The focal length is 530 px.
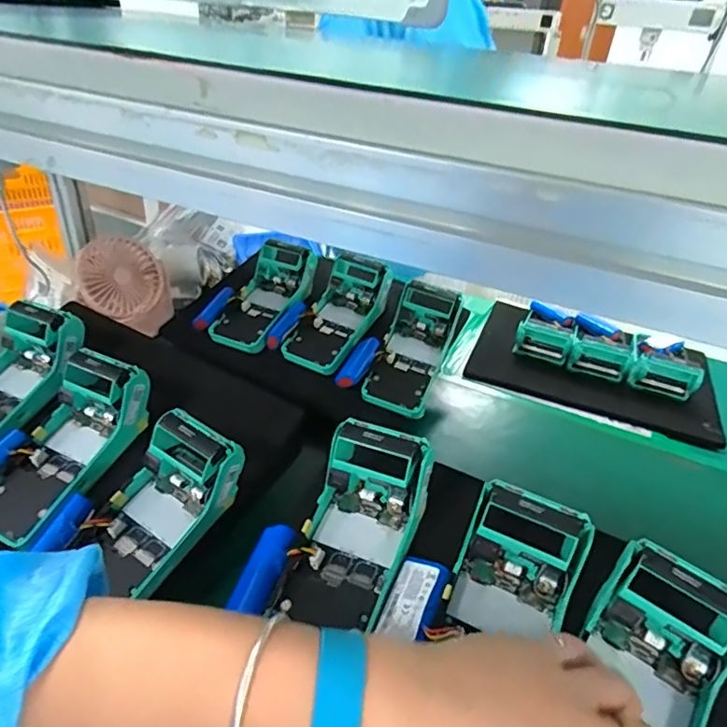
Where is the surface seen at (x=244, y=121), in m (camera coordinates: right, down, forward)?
(-0.046, -0.093, 0.203)

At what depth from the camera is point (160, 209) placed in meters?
0.877

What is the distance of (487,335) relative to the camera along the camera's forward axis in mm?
852

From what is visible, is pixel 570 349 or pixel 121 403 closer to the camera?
pixel 121 403

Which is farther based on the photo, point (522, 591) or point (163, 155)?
point (522, 591)

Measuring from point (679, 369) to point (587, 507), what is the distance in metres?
0.236

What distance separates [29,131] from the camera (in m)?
0.253

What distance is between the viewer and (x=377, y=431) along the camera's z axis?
401 millimetres

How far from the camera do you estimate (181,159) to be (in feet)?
0.732

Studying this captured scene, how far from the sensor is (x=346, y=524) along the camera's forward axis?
415 mm

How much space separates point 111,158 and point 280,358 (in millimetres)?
437

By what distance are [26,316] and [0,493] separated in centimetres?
17.5

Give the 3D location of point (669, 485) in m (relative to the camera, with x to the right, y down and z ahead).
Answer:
(0.366, 0.146, 0.633)

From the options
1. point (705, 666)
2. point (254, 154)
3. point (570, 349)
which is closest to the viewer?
point (254, 154)

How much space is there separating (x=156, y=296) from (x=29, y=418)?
0.281 metres

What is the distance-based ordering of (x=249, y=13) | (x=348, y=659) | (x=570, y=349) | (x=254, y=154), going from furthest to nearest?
(x=570, y=349) → (x=249, y=13) → (x=348, y=659) → (x=254, y=154)

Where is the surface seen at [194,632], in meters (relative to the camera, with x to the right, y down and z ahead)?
(-0.076, 0.121, 0.238)

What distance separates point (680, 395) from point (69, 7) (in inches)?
32.41

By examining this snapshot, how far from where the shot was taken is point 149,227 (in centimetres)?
87.6

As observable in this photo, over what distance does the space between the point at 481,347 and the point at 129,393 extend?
0.533 metres

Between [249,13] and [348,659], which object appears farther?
[249,13]

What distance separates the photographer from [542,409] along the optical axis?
2.292ft

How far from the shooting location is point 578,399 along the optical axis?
2.487ft
